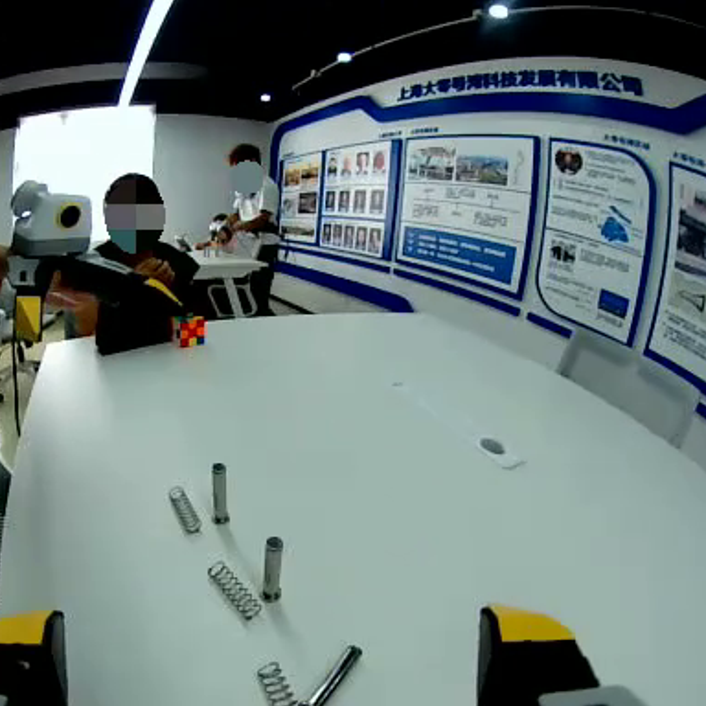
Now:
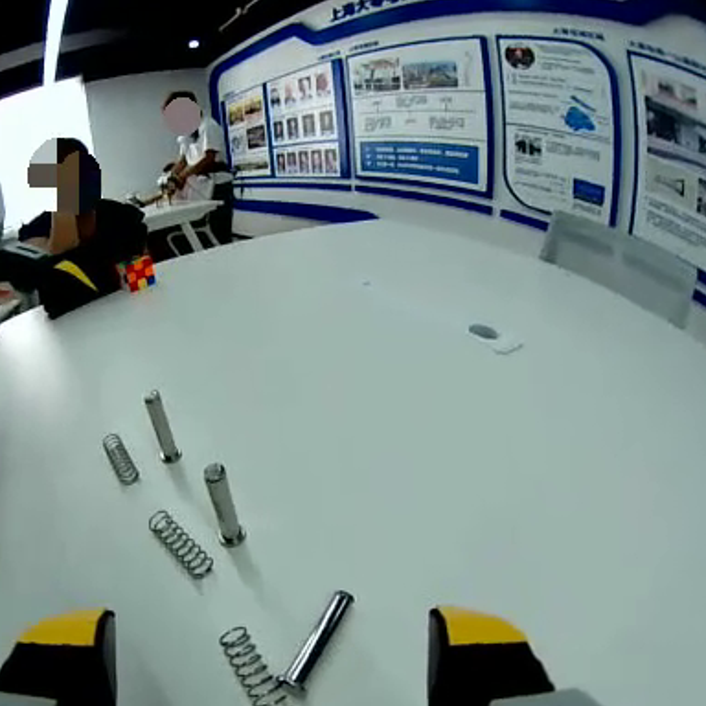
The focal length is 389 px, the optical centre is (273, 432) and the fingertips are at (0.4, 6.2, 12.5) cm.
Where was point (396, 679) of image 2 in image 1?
out of view
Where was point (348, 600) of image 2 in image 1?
[358, 653]
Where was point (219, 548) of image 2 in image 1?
[260, 601]
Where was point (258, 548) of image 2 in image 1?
[292, 605]
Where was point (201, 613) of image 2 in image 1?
[246, 647]
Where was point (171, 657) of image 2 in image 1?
[217, 680]
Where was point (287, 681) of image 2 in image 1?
[308, 705]
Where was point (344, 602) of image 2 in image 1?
[355, 654]
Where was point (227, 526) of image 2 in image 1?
[270, 585]
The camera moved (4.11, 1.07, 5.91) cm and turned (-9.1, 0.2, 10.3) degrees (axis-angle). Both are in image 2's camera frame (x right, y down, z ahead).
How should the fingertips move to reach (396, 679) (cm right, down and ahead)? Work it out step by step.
Match in image 1: out of view, so can't triangulate
Depth: about 15.2 cm
Right of the camera: about 5.9 cm
Down from the camera: about 11.8 cm
From the fingertips = (right, down, depth) - fingertips = (5.9, 11.8, 15.2) - (0.4, 6.2, 12.5) = (5.5, 5.6, 2.7) cm
Is that point where the fingertips would close? no
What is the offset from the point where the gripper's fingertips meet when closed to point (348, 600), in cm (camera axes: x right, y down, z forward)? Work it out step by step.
Match in image 1: (358, 653)
Lens distortion: too large to triangulate
Depth: about 18.4 cm
Right of the camera: about 3.8 cm
Down from the camera: about 8.6 cm
From the fingertips = (right, down, depth) - fingertips = (3.8, 8.6, 18.4) - (0.4, 6.2, 12.5) = (3.4, 2.4, 5.9) cm
Is that point where the fingertips would close? no
